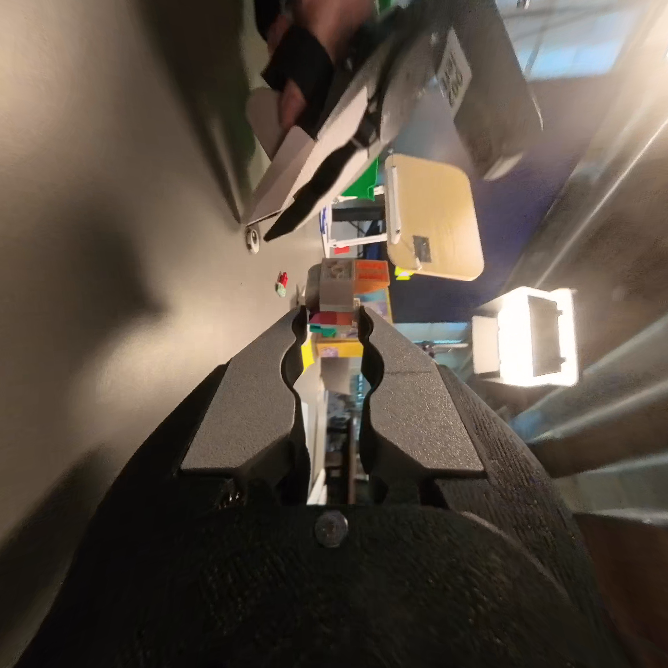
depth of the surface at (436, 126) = 1.36 m
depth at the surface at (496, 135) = 0.16 m
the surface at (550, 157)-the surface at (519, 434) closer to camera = the surface at (550, 157)
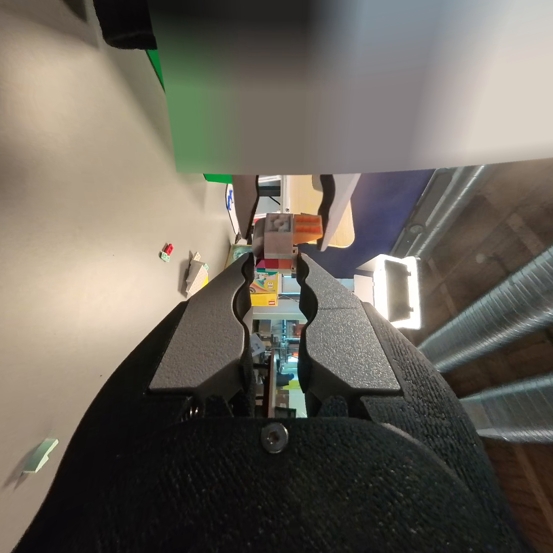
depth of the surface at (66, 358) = 0.17 m
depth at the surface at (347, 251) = 2.32 m
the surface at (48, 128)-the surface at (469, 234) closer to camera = the surface at (48, 128)
